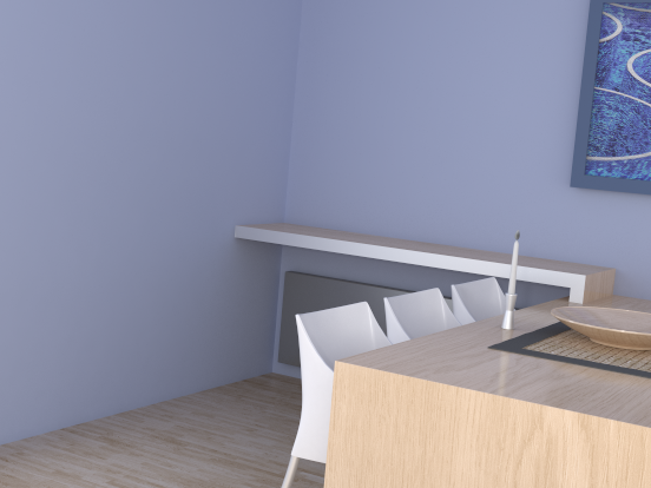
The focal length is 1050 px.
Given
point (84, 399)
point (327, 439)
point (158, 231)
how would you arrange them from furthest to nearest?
point (158, 231) > point (84, 399) > point (327, 439)

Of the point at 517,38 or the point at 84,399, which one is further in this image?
the point at 517,38

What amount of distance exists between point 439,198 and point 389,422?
258 cm

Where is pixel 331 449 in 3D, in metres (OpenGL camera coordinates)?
(0.02, -0.57, -2.92)

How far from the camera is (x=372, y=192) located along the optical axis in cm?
546

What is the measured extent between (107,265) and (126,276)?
0.47 feet

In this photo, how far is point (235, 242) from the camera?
5.37 m

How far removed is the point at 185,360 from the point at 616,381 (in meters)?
2.66

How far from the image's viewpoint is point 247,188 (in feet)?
17.7

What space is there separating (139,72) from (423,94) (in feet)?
4.89

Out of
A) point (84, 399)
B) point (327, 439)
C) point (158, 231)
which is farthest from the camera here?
point (158, 231)

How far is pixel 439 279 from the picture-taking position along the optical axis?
5.29 metres

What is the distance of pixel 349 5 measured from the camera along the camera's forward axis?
548 centimetres

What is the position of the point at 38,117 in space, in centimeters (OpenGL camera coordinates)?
(-114, 50, -411)

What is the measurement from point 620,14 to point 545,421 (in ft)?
8.79

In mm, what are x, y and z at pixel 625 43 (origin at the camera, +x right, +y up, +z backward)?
(1340, 898, -4696)

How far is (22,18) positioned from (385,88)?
2.04m

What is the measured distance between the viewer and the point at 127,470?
3.99 m

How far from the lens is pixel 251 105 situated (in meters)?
5.35

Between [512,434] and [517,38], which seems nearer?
[512,434]

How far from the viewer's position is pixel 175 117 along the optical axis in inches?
190

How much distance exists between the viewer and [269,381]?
18.4 feet
